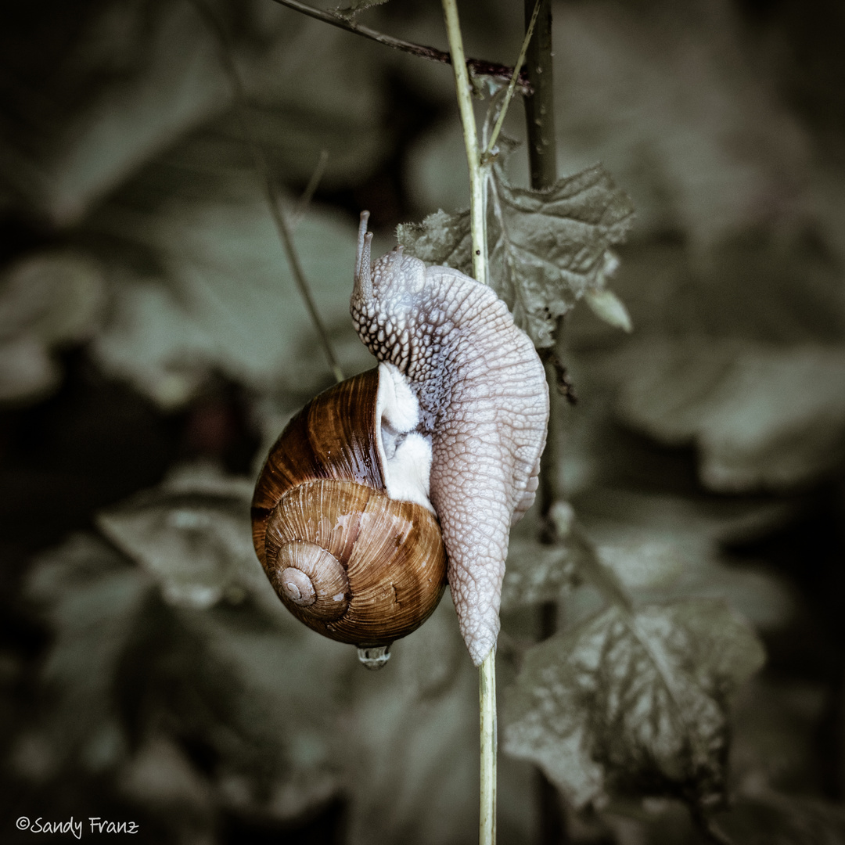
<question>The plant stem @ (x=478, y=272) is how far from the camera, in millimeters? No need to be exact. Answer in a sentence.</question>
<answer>From the lens, the plant stem @ (x=478, y=272) is about 134 millimeters away.</answer>
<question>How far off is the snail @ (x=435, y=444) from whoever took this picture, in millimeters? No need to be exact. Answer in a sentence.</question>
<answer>In camera coordinates, the snail @ (x=435, y=444) has a depth of 148 millimeters.</answer>
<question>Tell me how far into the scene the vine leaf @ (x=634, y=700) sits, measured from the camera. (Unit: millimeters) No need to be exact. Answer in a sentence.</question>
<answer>The camera sees the vine leaf @ (x=634, y=700) at a depth of 176 millimeters.</answer>
